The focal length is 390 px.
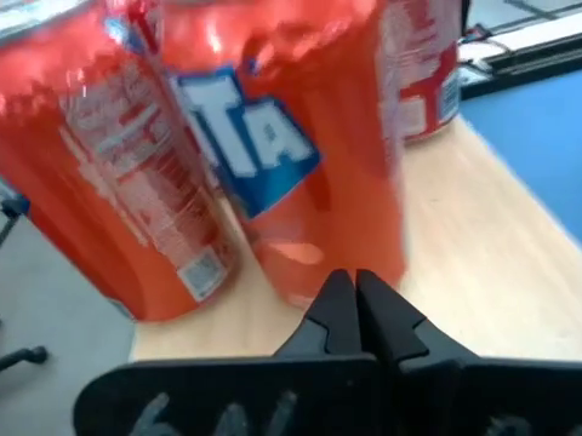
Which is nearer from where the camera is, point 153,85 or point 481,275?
point 153,85

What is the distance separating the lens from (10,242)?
2.197 metres

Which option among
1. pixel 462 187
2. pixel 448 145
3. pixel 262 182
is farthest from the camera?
pixel 448 145

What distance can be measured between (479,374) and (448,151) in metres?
0.198

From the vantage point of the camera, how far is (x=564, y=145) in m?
0.408

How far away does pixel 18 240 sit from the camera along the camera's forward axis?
7.205ft

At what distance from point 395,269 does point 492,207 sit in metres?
0.066

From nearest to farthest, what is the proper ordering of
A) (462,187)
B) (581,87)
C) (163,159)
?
(163,159) < (462,187) < (581,87)

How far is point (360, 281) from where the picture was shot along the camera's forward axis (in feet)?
0.309

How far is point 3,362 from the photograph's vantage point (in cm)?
149.3

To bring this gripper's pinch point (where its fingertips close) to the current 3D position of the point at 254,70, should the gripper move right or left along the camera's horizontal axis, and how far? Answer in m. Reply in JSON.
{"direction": "left", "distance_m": 0.026}

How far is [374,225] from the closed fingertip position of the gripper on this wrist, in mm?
28

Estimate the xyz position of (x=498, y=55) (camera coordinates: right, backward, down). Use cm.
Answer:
(30.5, -55.5, -23.9)

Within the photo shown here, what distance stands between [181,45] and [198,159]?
64mm

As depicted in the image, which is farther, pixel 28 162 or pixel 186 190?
pixel 186 190

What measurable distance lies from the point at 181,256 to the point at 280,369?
0.127 meters

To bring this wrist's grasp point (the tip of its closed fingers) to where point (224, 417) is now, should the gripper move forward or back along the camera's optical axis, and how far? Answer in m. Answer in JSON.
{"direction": "back", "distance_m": 0.070}

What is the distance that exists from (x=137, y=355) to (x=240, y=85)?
0.129 metres

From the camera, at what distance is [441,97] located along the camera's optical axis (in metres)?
0.208

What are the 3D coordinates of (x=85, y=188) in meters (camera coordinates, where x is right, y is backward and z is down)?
(-0.064, -0.126, -0.009)

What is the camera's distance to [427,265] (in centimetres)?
16.5

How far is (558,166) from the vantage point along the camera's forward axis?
0.388m

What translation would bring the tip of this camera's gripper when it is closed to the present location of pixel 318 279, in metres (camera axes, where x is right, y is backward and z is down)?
(-0.008, -0.033, 0.002)

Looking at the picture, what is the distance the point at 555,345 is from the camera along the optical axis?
12.6cm

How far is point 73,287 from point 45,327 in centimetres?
20.0

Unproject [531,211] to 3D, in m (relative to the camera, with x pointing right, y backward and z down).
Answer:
(0.109, -0.171, -0.003)

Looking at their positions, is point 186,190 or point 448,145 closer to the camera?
point 186,190
